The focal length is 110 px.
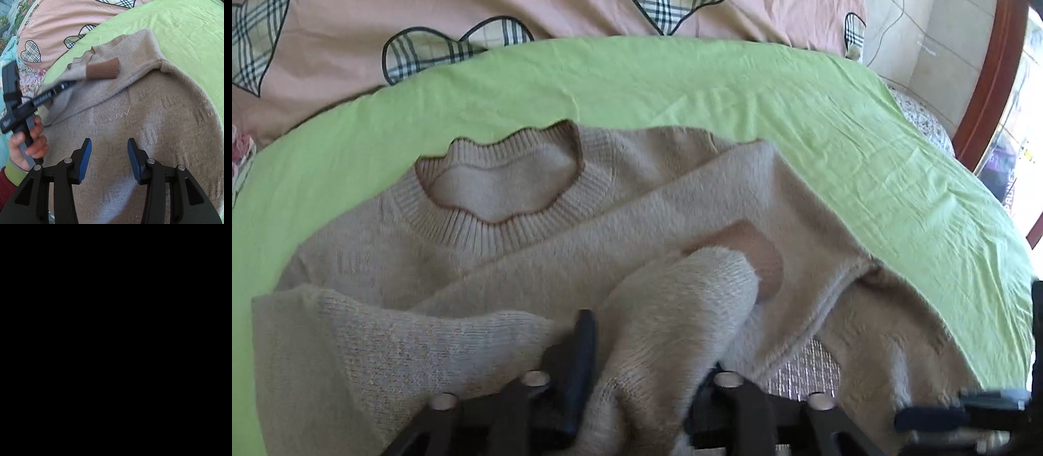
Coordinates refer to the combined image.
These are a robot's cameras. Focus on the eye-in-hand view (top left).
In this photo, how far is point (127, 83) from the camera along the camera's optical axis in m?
0.173

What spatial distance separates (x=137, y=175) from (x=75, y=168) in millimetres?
49

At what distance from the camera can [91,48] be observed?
31.4 cm

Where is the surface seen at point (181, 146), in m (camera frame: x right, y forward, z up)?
(0.069, 0.084, -0.034)

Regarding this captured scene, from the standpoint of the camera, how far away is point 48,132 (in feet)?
0.914

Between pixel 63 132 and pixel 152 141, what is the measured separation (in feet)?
0.663

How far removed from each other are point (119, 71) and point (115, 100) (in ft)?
0.226

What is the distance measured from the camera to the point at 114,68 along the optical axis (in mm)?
198

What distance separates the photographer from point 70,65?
353mm

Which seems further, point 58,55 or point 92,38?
point 58,55

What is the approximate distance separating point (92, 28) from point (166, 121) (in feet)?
1.689

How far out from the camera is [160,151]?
3.96 inches

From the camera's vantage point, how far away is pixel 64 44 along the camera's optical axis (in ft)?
1.474

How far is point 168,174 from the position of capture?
6.5 centimetres

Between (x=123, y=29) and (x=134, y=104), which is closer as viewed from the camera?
(x=134, y=104)

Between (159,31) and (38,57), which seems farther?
(38,57)

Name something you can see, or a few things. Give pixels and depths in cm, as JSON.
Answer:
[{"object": "floral garment", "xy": [29, 81], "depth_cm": 53.5}]

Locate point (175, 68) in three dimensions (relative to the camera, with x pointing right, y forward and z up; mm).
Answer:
(85, 115, 58)
